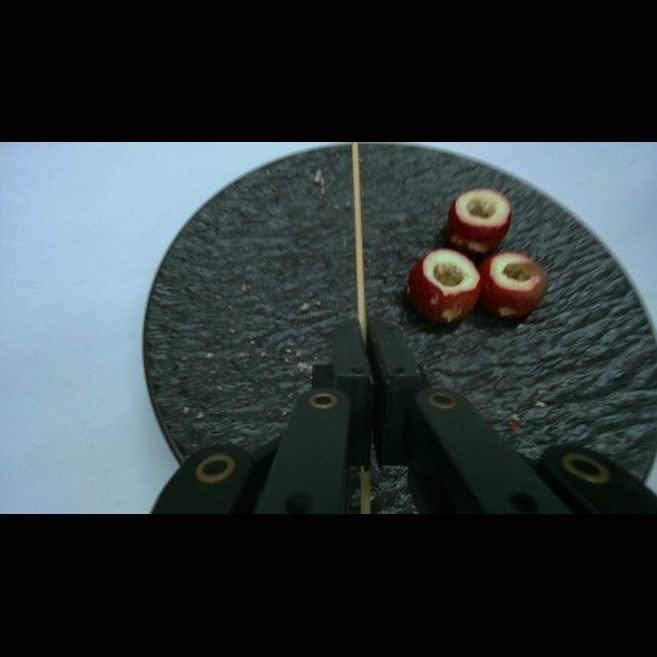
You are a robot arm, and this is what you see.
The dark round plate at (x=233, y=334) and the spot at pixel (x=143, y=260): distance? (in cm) Approximately 8.0 centimetres.
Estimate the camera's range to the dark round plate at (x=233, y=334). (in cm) Approximately 14.0 centimetres.
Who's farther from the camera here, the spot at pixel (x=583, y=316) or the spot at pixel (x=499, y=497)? The spot at pixel (x=583, y=316).
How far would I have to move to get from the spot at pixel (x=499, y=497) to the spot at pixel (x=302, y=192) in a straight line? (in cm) Approximately 17.0 centimetres.
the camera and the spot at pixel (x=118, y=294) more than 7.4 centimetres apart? Yes.
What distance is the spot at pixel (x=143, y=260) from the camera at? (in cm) Approximately 17.8 centimetres.
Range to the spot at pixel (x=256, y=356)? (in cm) Approximately 13.8 centimetres.
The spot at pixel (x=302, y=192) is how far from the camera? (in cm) Approximately 18.1 centimetres.
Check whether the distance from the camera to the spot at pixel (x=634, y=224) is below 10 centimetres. No.
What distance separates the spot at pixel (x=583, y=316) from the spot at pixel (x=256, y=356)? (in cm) Approximately 14.3 centimetres.
